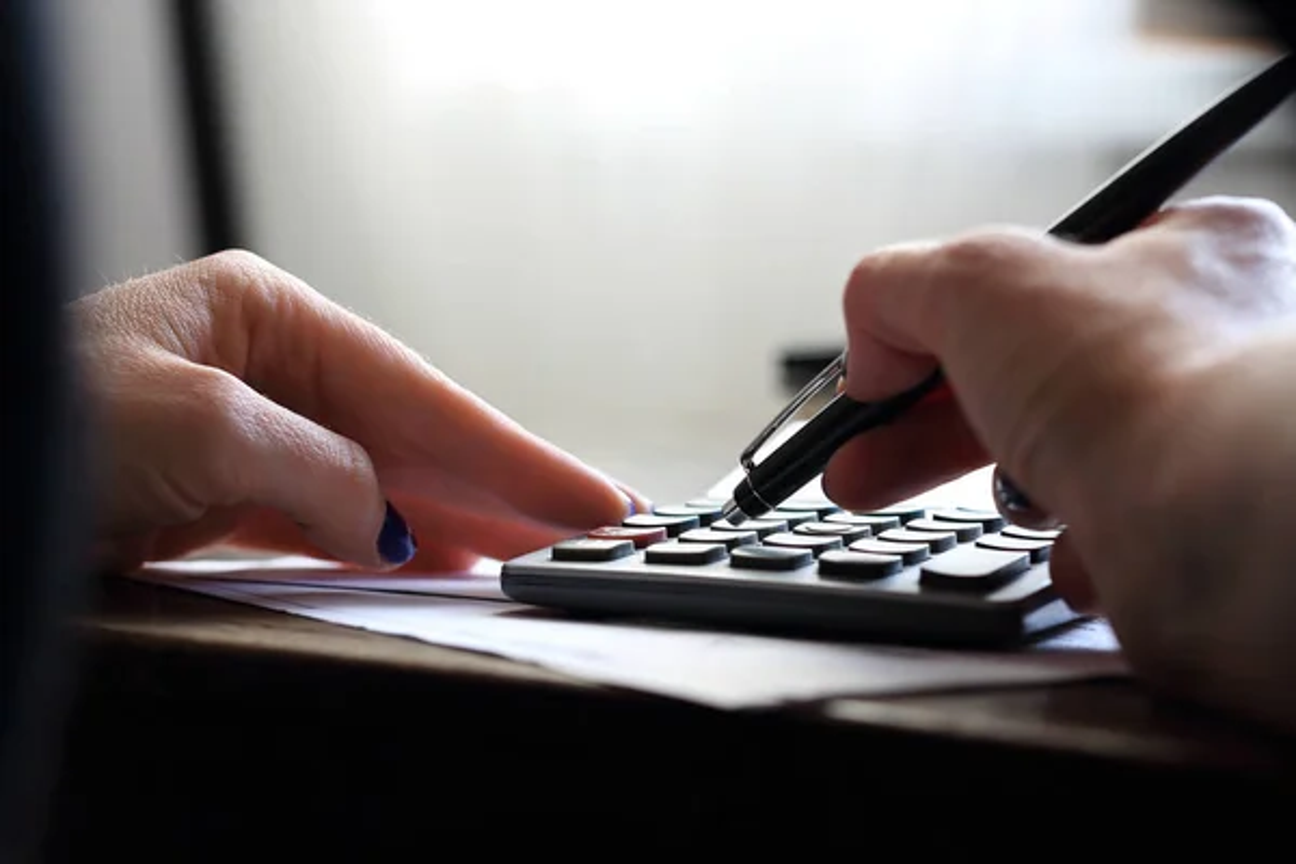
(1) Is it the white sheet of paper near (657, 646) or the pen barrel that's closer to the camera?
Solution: the white sheet of paper
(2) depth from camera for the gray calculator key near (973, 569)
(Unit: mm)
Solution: 422 millimeters
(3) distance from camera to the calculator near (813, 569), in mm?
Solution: 437 millimeters
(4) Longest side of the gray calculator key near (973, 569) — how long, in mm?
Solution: 23 millimeters
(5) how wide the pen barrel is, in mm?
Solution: 9 millimeters
